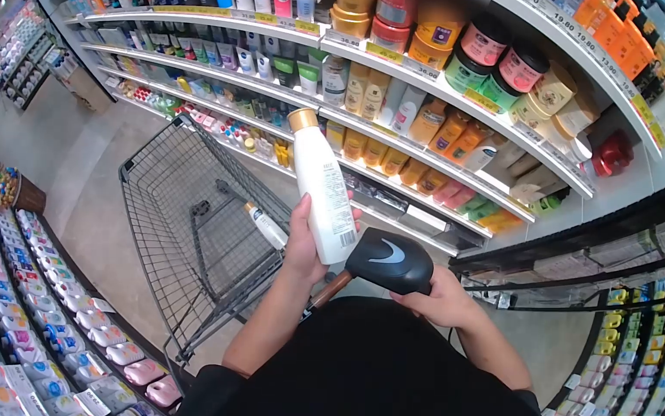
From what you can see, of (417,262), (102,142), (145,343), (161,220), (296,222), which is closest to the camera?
(417,262)

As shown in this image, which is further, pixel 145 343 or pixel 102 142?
pixel 102 142

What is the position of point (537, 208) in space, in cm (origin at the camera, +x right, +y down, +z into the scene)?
(75.1, 0.7, 75.1)

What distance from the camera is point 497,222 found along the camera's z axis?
3.298ft

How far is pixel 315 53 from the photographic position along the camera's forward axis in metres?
0.69

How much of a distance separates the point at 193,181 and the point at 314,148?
2.959 feet

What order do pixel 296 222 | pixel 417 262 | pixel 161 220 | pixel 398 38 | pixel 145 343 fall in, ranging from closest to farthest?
pixel 417 262, pixel 296 222, pixel 398 38, pixel 161 220, pixel 145 343

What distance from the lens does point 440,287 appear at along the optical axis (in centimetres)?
30.9

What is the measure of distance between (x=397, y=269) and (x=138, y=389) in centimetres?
133.4

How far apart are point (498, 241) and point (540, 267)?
30.4 cm

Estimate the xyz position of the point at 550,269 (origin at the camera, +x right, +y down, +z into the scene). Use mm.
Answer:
(797, 226, 700)

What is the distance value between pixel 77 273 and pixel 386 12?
2.27 meters

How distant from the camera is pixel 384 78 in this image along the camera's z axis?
0.64 metres

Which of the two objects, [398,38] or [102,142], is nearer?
[398,38]

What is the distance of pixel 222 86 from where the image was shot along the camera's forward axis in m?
1.06

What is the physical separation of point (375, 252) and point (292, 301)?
149 millimetres

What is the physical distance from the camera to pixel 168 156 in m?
0.93

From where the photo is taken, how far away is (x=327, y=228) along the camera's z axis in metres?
0.36

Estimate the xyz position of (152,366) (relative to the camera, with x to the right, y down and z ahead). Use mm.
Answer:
(-950, 863, 987)

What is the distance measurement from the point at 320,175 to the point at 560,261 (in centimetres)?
85.3

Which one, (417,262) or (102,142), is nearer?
(417,262)

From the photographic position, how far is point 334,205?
0.37 m

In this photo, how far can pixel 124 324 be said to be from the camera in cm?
117.2
